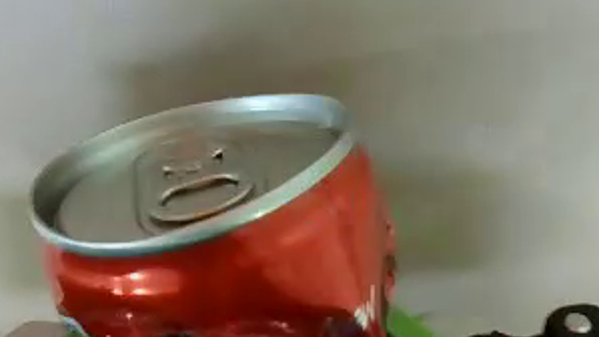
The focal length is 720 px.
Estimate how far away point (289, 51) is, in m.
0.150
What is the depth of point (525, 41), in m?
0.150
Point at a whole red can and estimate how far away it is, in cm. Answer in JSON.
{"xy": [215, 231], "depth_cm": 10.6}
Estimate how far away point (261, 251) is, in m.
0.107
